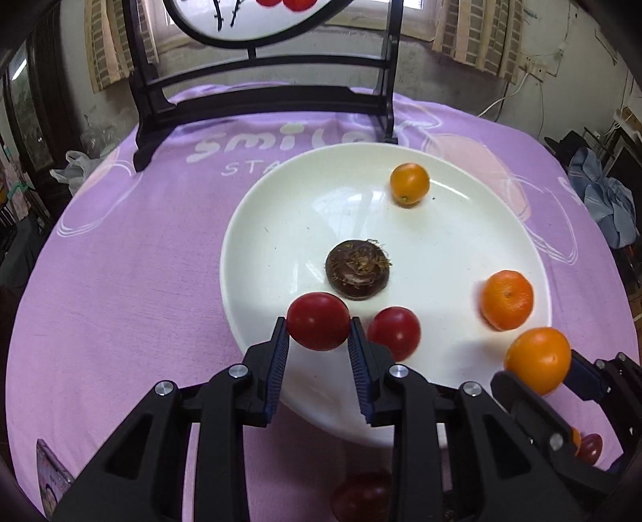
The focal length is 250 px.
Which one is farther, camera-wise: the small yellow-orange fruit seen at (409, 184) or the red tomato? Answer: The farther one is the small yellow-orange fruit.
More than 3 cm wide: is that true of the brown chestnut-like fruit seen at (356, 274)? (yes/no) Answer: yes
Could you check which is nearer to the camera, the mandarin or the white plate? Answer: The mandarin, it seems.
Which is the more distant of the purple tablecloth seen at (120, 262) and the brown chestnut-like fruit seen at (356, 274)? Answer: It's the purple tablecloth.
